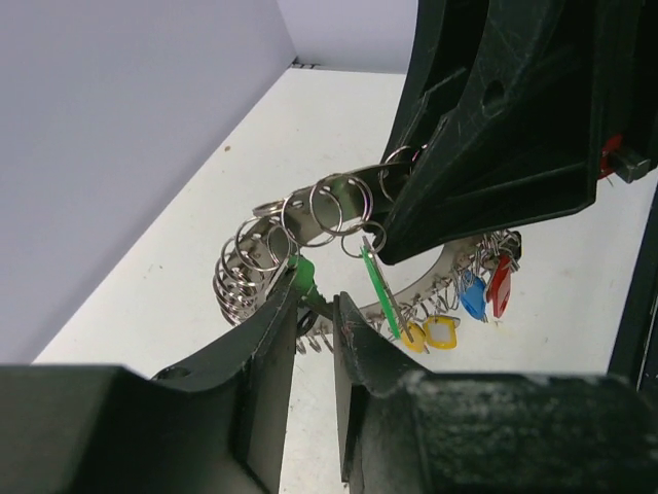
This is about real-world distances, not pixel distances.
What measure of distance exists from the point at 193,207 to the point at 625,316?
0.637m

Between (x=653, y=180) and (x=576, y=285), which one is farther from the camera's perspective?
(x=653, y=180)

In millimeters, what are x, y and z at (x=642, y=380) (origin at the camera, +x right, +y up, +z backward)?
(295, -120, -374)

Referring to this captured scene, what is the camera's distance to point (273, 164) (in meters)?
0.716

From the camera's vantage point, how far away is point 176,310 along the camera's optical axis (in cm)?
59.0

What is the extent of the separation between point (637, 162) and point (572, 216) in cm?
42.2

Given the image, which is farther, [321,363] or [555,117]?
[321,363]

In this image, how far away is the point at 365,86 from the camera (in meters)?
0.766

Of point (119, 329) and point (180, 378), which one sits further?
point (119, 329)

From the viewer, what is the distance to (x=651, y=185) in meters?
0.479

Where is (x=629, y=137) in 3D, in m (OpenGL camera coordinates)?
(0.090, 0.034, -0.119)

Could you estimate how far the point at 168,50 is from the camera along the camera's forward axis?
66.4cm

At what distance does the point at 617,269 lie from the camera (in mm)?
437

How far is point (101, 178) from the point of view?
0.632 meters

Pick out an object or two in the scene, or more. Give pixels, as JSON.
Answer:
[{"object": "thin green tag", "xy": [380, 293]}, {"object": "keyring", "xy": [307, 211]}]

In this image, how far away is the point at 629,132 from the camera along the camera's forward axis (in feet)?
0.385

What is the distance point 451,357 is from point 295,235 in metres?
0.336

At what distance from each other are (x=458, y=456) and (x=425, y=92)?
0.137 m
